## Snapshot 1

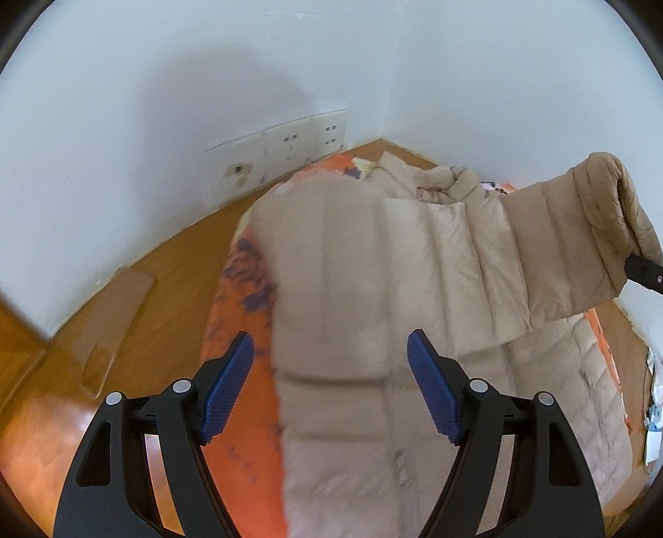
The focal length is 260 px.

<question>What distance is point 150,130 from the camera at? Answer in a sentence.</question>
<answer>Looking through the camera, point 150,130 is about 0.199m away.</answer>
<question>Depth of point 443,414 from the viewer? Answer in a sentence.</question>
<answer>In camera coordinates, point 443,414 has a depth of 0.068m.</answer>
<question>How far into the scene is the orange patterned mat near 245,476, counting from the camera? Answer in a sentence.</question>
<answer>The camera is separated from the orange patterned mat near 245,476 by 0.142m.</answer>
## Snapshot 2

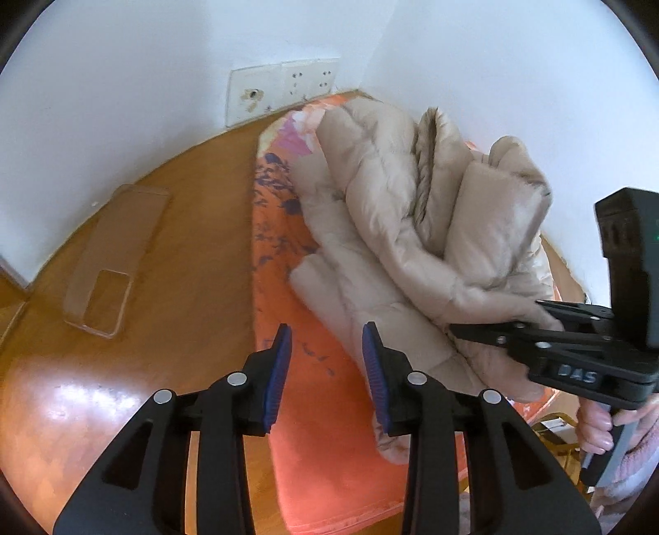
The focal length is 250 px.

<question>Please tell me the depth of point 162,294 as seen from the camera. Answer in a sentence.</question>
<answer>The z-distance from the camera to point 162,294 is 0.166m.</answer>
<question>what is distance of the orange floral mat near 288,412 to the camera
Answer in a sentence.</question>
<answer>Looking through the camera, the orange floral mat near 288,412 is about 0.148m away.</answer>
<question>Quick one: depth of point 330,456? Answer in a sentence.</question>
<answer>Point 330,456 lies at roughly 0.138m from the camera.</answer>
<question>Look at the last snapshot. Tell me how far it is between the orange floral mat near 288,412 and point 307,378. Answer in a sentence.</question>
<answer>The segment joining the orange floral mat near 288,412 and point 307,378 has a length of 0.028m.</answer>
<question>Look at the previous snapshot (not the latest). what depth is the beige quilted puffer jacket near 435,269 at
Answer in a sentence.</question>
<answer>The distance from the camera to the beige quilted puffer jacket near 435,269 is 0.226m.</answer>
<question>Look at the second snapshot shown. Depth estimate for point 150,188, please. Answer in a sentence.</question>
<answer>The range from the camera to point 150,188 is 0.200m.</answer>
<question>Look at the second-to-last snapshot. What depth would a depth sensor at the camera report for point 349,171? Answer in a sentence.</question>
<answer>Point 349,171 appears at a camera distance of 0.341m.</answer>
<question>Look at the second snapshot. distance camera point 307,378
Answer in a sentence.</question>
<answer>Seen from the camera, point 307,378 lies at a depth of 0.164m.</answer>
